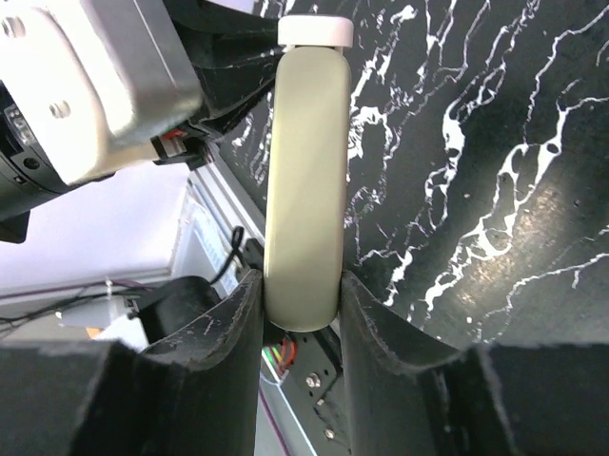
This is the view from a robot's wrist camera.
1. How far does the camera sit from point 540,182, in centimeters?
Point 540,182 sits about 21.7 cm away.
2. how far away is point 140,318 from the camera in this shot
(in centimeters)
Estimated at 33.3 cm.
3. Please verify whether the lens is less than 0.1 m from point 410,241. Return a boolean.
False
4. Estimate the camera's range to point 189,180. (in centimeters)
That's 61.7 cm.
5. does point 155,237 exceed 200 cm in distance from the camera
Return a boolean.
False
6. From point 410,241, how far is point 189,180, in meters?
The distance is about 0.437 m.
